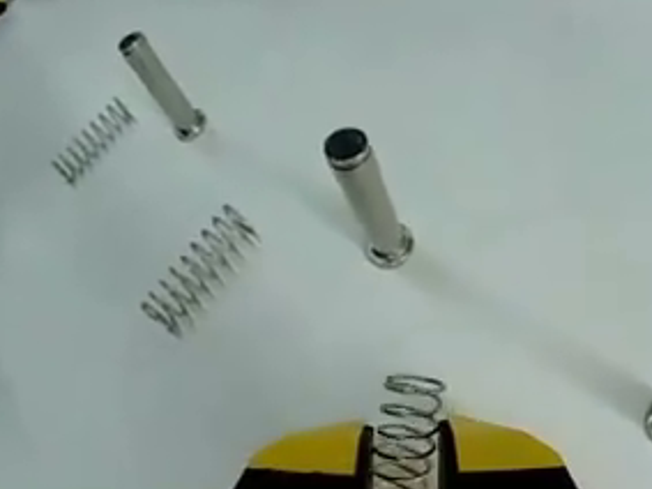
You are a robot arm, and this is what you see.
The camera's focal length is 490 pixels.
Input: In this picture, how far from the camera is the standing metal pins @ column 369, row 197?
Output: 13.5 centimetres or so.
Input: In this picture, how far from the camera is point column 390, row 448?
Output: 11.6 centimetres or so.
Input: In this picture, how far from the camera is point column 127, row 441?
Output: 16.2 centimetres or so.
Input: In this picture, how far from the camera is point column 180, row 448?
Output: 15.5 centimetres or so.
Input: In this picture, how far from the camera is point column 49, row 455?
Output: 16.9 centimetres or so.
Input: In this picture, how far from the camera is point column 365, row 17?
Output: 22.9 centimetres or so.
